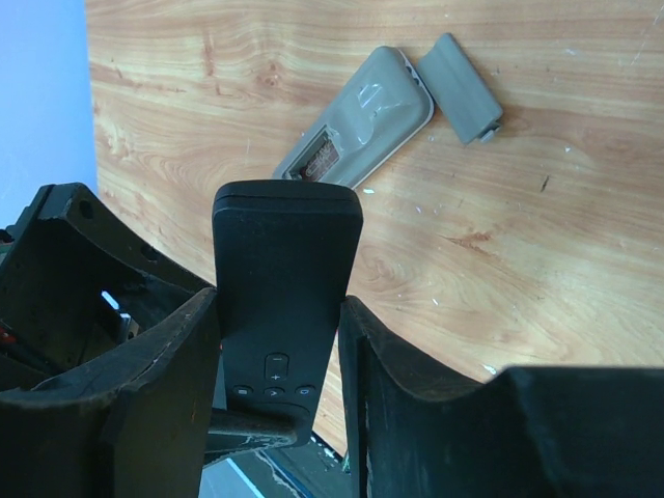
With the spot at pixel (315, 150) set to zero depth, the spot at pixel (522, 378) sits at -24.8 cm.
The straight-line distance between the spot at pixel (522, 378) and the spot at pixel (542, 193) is 19.6 cm.
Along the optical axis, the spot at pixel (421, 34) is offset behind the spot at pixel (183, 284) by 5.0 cm.
